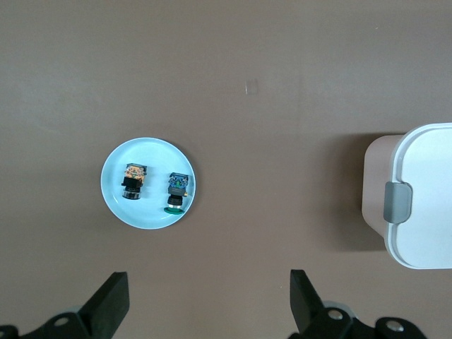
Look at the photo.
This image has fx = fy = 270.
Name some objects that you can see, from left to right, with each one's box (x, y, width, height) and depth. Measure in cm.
1. light blue plate: [101, 138, 95, 92], 54.5 cm
2. white plastic container: [362, 123, 90, 146], 41.5 cm

